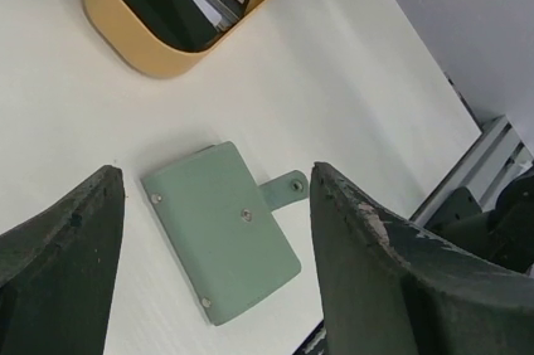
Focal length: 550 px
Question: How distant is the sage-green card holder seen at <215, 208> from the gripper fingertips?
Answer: 22 cm from the fingertips.

